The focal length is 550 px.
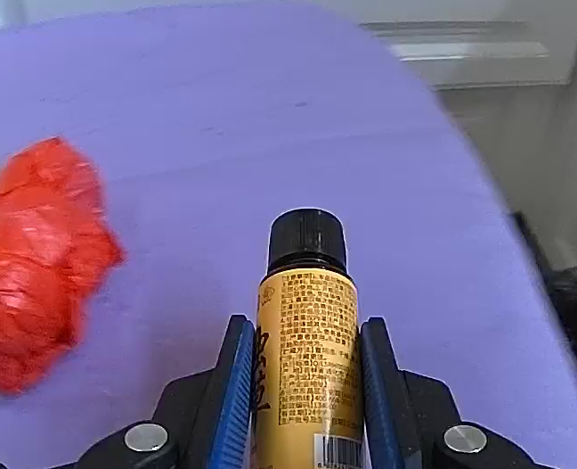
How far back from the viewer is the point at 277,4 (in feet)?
1.151

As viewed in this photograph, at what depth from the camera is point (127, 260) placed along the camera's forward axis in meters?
0.193

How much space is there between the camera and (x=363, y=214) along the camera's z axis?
0.677 feet

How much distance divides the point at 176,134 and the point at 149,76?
0.061 meters

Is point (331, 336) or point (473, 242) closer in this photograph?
point (331, 336)

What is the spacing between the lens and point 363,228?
201 millimetres

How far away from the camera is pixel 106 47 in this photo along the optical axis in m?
0.307

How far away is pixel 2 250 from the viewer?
0.477 feet

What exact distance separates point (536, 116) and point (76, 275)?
756 millimetres

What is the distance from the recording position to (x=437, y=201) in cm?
21.1

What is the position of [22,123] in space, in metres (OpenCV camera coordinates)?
(-0.138, -0.055, 0.257)

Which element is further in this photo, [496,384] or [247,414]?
[496,384]

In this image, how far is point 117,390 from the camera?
0.157 m

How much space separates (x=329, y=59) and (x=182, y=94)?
86mm

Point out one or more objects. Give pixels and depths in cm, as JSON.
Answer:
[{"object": "crumpled red plastic bag", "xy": [27, 264], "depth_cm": 14.6}, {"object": "yellow label", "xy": [307, 335], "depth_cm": 11.0}]

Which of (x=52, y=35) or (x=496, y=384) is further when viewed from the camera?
(x=52, y=35)

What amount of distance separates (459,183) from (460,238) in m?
0.033

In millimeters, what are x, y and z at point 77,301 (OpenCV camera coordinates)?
(-65, 21, 160)
